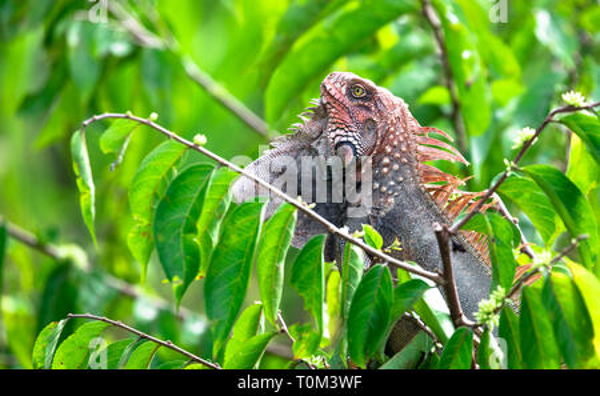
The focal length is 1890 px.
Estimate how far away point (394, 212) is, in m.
1.61
